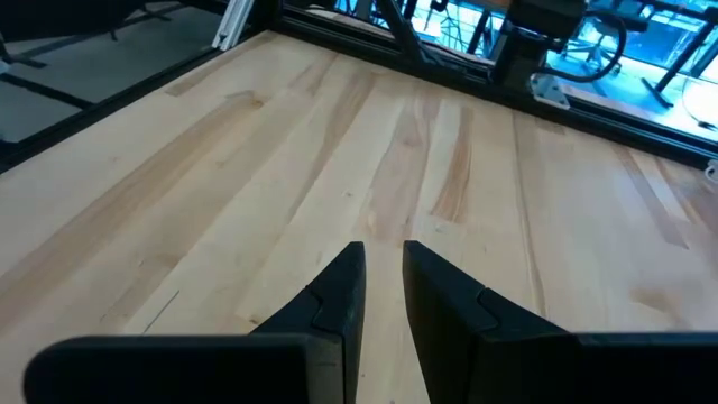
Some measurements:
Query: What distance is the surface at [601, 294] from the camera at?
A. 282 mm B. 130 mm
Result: A
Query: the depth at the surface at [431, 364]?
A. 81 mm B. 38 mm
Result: A
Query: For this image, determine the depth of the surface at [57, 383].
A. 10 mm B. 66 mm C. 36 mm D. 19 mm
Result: C
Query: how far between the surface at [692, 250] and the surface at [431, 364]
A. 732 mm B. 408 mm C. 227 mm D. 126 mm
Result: B
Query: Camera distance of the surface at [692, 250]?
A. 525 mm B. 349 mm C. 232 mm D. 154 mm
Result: B
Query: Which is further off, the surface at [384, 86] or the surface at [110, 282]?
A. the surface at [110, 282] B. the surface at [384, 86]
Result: B
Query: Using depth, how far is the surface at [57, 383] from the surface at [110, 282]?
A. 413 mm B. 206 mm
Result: B
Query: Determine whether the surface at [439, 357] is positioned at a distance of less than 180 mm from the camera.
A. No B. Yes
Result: B
